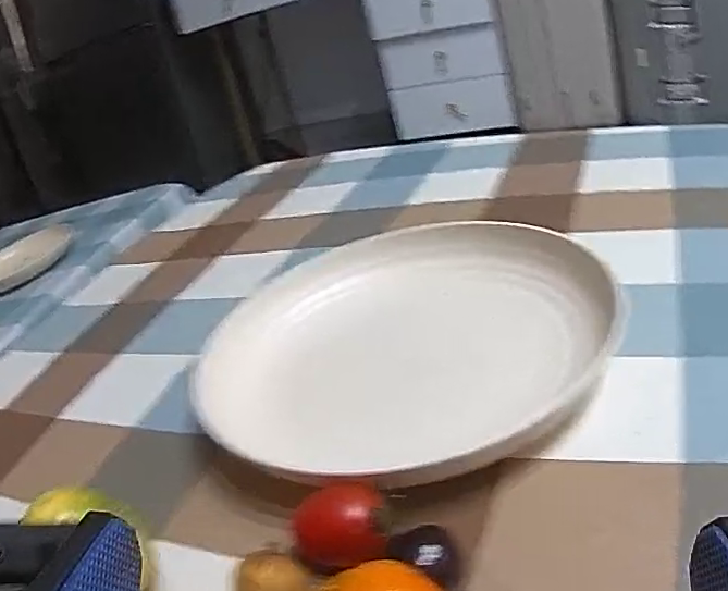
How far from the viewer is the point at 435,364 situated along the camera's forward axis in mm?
302

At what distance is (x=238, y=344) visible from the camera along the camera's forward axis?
1.112 feet

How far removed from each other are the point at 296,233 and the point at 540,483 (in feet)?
1.063

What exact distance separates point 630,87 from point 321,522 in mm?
1730

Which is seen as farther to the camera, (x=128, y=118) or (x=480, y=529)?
(x=128, y=118)

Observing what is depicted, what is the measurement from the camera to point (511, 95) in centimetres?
178.8

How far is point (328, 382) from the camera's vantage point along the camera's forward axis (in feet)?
1.023

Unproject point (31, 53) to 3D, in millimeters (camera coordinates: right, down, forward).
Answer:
(-1285, -935, 2213)

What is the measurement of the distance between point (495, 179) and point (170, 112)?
184.8 centimetres

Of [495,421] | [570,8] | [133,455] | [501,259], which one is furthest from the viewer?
[570,8]

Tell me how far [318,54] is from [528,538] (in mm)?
2346

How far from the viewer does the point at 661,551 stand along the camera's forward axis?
0.606 ft

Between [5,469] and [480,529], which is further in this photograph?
[5,469]

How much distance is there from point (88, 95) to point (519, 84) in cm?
150.4

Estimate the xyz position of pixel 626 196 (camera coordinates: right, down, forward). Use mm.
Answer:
(174, -68, 420)

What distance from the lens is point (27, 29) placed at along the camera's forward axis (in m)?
2.146

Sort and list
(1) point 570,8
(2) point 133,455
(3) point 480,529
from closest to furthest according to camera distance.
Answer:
(3) point 480,529 → (2) point 133,455 → (1) point 570,8

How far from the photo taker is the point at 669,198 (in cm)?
40.2

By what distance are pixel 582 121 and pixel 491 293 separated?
1590 mm

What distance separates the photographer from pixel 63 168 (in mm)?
2461

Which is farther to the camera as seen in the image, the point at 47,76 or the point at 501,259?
the point at 47,76

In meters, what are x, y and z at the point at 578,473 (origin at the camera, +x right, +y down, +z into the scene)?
(0.077, 0.064, 0.225)

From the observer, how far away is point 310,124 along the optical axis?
2.496 metres
